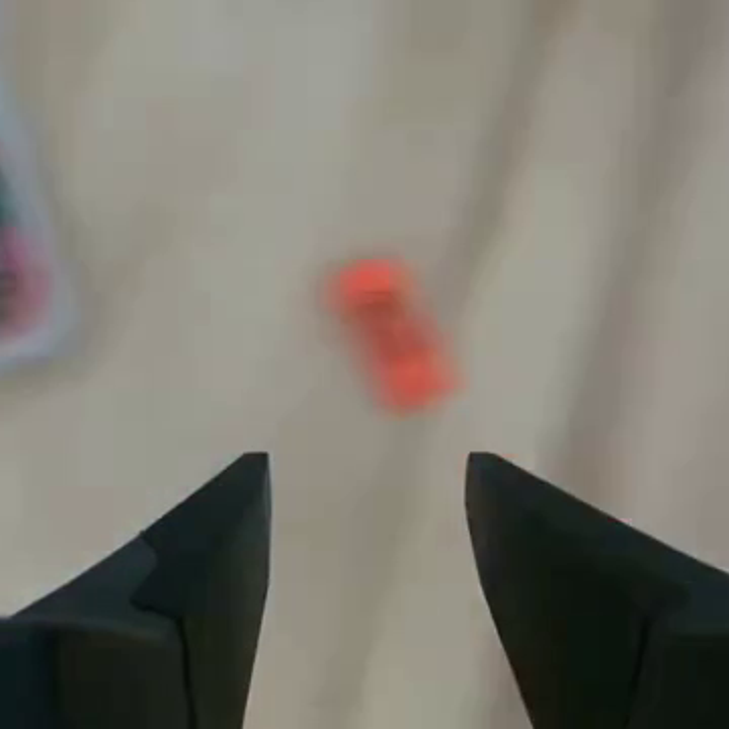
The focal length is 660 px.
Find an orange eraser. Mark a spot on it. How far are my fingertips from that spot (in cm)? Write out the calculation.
Where the fingertips would meet: at (373, 485), depth ≈ 11.0 cm
Orange eraser: at (373, 290), depth ≈ 21.3 cm
Forward = object depth − fingertip depth = 21.3 − 11.0 = 10.3 cm
Right of the fingertips ≈ 1.0 cm
Down from the fingertips ≈ -4.5 cm
Straight-line distance = √(forward² + right² + down²) = √(10.3² + 1.0² + (-4.5)²) = 11.3 cm
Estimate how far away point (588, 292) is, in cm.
22.2
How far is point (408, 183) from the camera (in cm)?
22.4
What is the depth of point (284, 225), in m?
0.22
